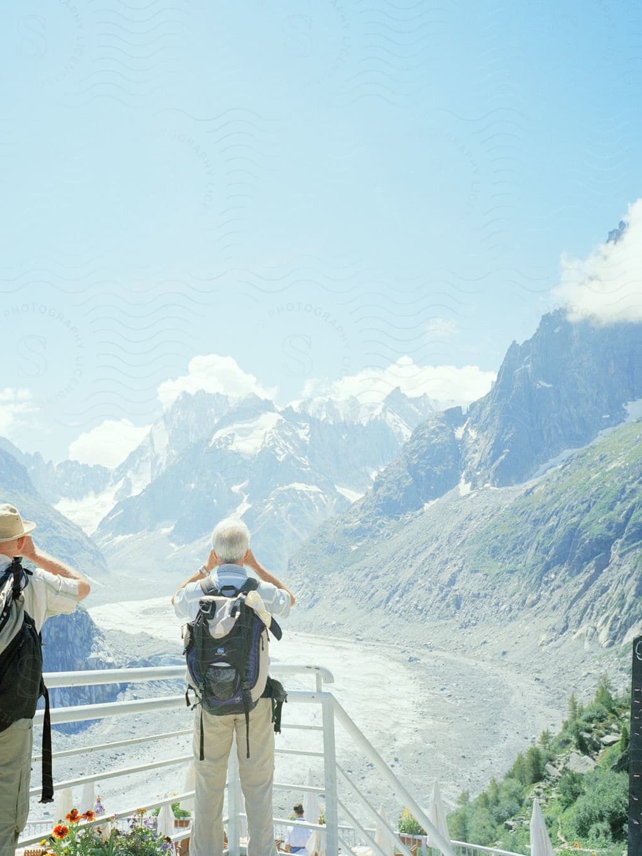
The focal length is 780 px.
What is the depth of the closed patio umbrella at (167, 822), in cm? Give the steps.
Opposite edges: (168, 802), (168, 838)
Physical size ~ 33.5 cm
Size in pixels = 838 - 802 = 36 px
Depth = focal length * physical size / size in pixels = 780 * 33.5 / 36 = 725.8 cm
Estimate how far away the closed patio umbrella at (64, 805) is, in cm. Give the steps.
Opposite edges: (65, 787), (60, 822)
Physical size ~ 33.8 cm
Size in pixels = sqrt((65 - 60)**2 + (822 - 787)**2) = 35 px
Depth = focal length * physical size / size in pixels = 780 * 33.8 / 35 = 753.3 cm
